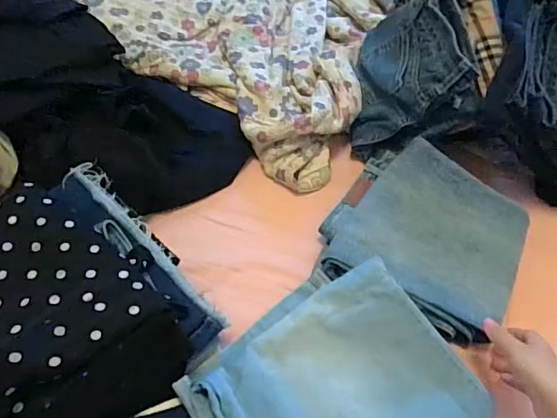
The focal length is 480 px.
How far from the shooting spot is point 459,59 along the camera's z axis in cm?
60.2

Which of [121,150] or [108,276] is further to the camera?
[121,150]

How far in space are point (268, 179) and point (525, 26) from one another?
0.42 m

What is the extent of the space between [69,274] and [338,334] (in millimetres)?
294

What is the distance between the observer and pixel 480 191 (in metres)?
0.66

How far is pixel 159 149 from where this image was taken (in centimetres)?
73.8

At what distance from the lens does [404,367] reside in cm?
53.0

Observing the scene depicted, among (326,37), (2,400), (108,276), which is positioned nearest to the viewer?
(2,400)

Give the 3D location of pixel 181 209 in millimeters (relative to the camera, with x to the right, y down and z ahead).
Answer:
(-140, -1, 706)

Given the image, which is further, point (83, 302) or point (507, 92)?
point (507, 92)

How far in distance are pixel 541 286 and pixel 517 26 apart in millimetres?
358

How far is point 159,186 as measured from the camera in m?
0.73

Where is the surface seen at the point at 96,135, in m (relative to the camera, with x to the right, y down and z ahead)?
(-0.262, -0.107, 0.705)

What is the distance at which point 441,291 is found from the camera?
23.02 inches

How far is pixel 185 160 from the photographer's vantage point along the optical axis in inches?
29.34

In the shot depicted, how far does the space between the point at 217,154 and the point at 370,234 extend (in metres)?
0.28

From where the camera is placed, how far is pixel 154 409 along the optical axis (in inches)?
19.55

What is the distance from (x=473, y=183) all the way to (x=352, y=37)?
38.9 centimetres

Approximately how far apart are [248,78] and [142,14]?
0.847 ft

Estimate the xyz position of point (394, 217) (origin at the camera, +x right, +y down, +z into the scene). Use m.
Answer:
(0.158, 0.011, 0.639)

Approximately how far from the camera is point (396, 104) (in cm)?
69.4

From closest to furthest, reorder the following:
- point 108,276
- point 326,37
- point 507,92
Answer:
1. point 108,276
2. point 507,92
3. point 326,37

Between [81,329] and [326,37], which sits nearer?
[81,329]
